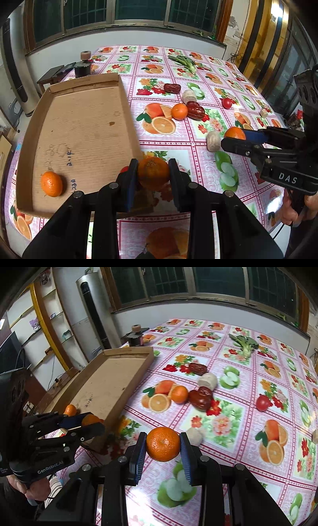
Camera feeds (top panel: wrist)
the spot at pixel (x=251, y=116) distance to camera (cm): 30.5
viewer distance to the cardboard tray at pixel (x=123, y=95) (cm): 24.3
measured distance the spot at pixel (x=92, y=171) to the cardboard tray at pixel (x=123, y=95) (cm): 16.0
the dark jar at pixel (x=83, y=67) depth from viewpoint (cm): 28.3
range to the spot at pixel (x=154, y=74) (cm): 37.2
